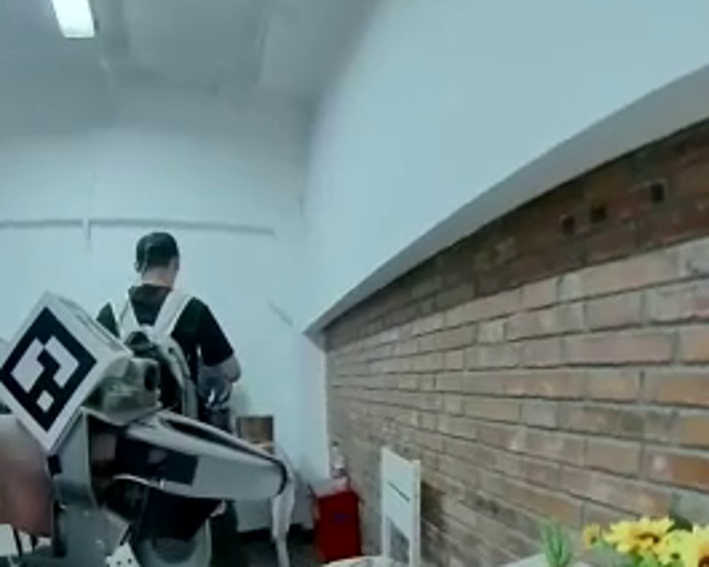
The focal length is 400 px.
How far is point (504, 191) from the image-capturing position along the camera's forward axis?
0.717 meters

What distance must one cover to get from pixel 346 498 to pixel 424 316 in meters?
1.244

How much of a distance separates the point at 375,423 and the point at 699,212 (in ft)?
4.932

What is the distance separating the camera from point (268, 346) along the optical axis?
2.921 meters

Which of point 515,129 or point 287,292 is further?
point 287,292

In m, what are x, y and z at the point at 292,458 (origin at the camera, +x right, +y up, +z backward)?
(-0.471, -1.137, -2.706)

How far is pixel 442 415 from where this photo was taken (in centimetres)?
109.1

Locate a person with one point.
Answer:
[161,306]

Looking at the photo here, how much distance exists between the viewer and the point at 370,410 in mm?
1792

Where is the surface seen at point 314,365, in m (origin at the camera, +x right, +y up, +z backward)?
(-0.292, -0.553, -2.947)

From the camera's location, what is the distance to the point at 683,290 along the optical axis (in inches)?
16.80

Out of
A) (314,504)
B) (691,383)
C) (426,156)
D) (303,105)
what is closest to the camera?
(691,383)

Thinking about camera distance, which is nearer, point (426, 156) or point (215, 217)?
point (426, 156)

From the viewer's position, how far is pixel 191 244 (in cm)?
296.0

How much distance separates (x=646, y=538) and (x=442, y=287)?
2.933 feet

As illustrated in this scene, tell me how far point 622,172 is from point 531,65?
0.237 m

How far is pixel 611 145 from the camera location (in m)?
0.511

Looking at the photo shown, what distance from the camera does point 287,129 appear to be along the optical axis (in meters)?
3.270
